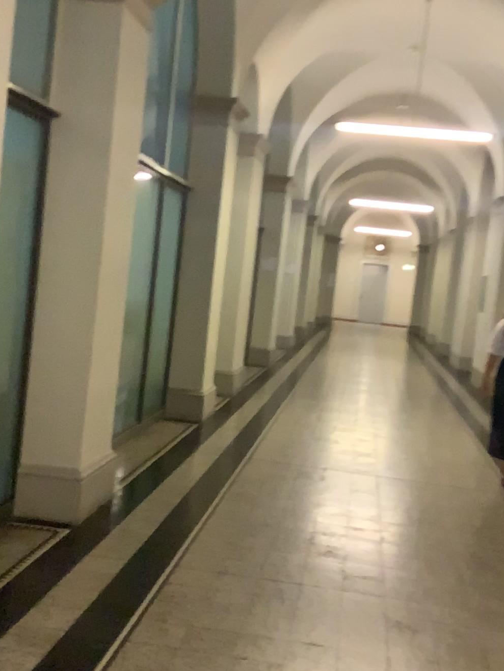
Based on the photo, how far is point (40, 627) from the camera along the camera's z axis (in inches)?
124

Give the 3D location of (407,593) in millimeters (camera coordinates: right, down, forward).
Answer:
(734, 1215, 3802)

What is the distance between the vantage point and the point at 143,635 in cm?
316

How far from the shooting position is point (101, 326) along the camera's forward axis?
4498 mm

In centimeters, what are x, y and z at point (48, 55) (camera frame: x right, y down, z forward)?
(-109, -150, 432)

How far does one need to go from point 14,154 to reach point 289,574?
2.59m

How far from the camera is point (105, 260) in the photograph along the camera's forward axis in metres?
4.43

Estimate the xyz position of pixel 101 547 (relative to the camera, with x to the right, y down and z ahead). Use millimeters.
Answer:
(-735, 1041, 4025)

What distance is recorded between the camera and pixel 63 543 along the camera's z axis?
4081mm

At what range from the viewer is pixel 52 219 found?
4.38 metres

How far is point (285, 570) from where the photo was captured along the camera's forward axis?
3990mm

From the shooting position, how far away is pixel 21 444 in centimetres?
449

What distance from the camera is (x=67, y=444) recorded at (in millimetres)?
4471
